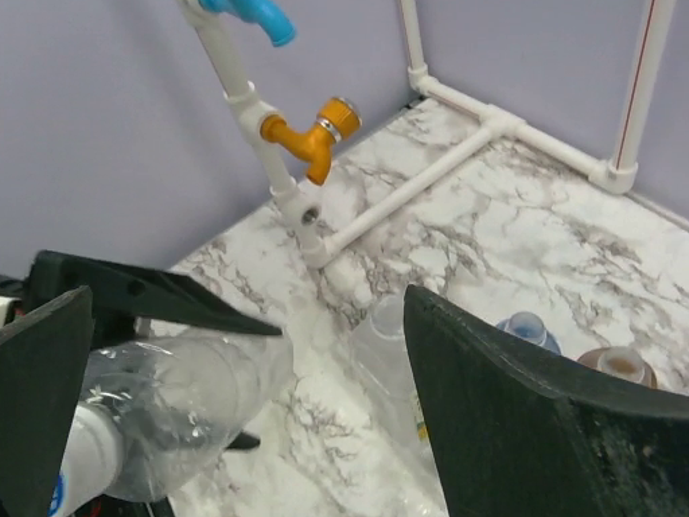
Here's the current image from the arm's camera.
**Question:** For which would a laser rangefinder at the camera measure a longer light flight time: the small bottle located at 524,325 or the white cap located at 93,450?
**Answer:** The small bottle.

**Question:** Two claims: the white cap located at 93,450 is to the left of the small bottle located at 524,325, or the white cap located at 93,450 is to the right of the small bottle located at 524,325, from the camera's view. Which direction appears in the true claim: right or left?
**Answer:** Left.

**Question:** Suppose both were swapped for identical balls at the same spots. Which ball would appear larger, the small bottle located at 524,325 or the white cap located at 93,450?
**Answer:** The white cap.

